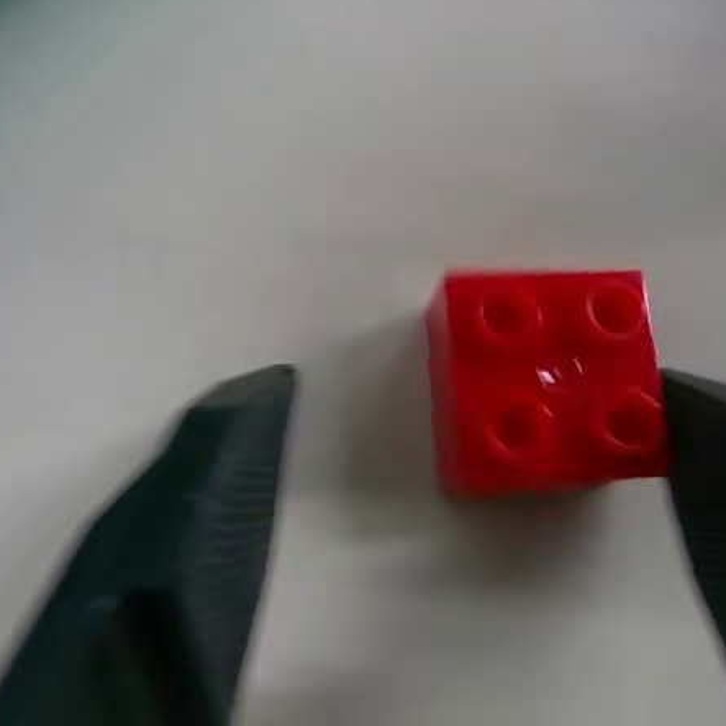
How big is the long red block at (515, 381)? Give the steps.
Real size ≈ 3.4 cm
Edge pixels: (433, 388), (658, 369)
Apparent size = √((658 - 433)² + (388 - 369)²) = 226 px
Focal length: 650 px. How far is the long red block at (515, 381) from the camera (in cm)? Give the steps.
Depth = focal length × real size / apparent size = 650 × 3.4 / 226 = 9.8 cm
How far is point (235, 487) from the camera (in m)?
0.07
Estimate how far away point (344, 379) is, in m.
0.11
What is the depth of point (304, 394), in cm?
10.7
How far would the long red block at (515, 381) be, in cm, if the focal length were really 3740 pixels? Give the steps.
Depth = focal length × real size / apparent size = 3740 × 3.4 / 226 = 56.3 cm
